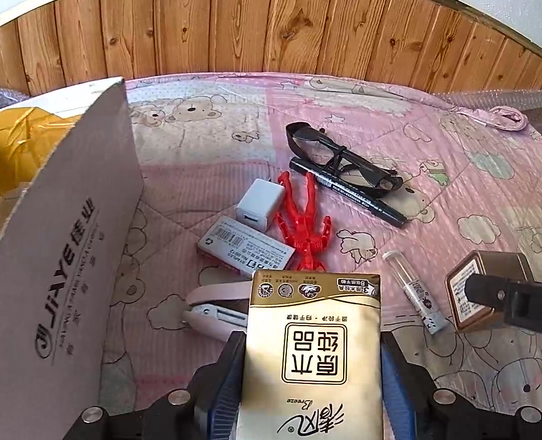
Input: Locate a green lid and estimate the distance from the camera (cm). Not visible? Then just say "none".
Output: none
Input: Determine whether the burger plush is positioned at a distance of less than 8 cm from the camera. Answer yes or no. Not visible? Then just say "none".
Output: none
